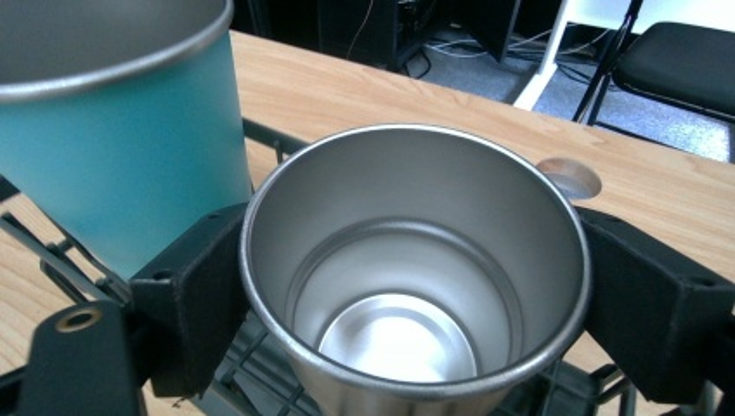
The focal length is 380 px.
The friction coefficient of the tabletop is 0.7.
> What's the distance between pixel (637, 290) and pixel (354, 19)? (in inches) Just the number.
60.6
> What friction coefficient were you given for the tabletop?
The tabletop's friction coefficient is 0.7.
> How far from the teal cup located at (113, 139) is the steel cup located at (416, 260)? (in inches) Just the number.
3.8
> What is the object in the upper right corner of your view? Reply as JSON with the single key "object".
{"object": "black chair"}
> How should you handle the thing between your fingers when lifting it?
Grip gently and keep it upright.
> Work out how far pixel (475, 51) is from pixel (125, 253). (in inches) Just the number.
79.6
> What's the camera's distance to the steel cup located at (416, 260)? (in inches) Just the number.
5.2
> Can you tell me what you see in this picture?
A silver metal cup sits between two black gripper fingers over a dark wire rack on a wooden table, with a teal cup to the left and a black chair in the background.
